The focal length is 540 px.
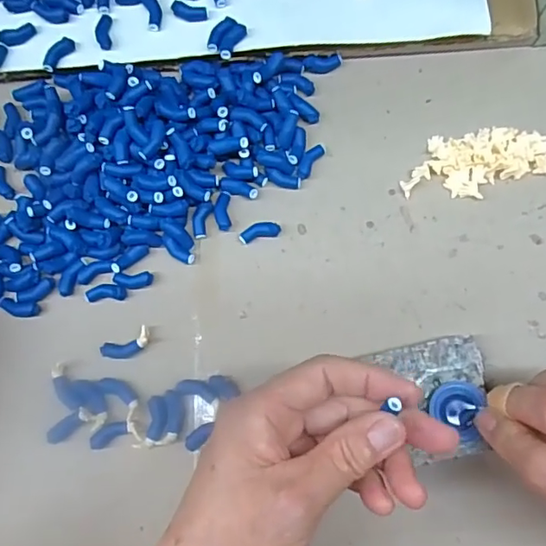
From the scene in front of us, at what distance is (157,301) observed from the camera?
12.82 inches

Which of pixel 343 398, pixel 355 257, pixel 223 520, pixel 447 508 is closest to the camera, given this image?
pixel 223 520

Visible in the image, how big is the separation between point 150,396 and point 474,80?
281 mm

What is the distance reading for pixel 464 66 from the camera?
348 mm

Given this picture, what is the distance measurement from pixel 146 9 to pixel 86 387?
0.24 meters

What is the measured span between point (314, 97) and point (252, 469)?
23.6cm

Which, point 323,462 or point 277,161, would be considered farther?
point 277,161

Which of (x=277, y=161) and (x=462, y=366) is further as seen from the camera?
(x=277, y=161)

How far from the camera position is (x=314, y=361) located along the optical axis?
0.24 metres

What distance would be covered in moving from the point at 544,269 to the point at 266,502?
216mm

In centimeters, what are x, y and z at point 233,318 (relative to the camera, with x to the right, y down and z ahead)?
(-2.3, 2.7, 31.9)

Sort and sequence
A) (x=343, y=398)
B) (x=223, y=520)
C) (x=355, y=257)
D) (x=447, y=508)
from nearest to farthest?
(x=223, y=520)
(x=343, y=398)
(x=447, y=508)
(x=355, y=257)

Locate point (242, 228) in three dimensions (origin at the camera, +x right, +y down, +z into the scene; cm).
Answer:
(-1.9, -2.7, 32.9)

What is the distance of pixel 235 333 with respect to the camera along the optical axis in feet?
1.04

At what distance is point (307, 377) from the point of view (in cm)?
23.4

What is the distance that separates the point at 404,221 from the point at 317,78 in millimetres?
110

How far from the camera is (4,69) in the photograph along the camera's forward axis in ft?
1.12

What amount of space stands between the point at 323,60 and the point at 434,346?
192mm

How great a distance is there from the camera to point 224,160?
33.3 cm

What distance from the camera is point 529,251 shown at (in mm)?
320

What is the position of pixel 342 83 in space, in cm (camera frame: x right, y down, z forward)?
(4.5, -12.2, 34.7)

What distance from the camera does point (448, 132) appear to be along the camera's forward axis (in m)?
0.34

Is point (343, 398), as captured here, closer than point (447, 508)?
Yes
